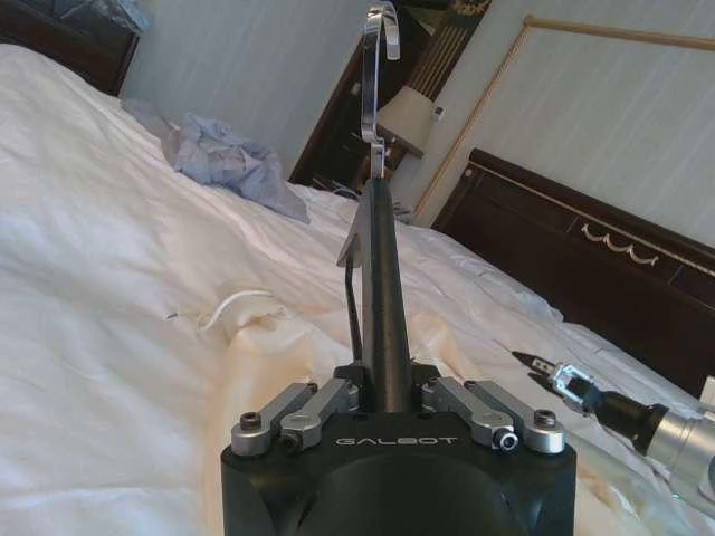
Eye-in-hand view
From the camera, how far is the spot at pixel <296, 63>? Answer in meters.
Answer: approx. 3.522 meters
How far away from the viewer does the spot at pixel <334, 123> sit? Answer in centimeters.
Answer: approx. 379.9 centimeters
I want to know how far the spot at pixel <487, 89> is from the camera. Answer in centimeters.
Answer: approx. 267.2 centimeters
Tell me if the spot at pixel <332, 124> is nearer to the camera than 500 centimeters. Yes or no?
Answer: yes
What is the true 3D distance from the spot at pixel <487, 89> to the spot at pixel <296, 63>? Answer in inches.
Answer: approx. 64.9 inches
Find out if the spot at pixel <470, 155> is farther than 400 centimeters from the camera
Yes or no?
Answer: no
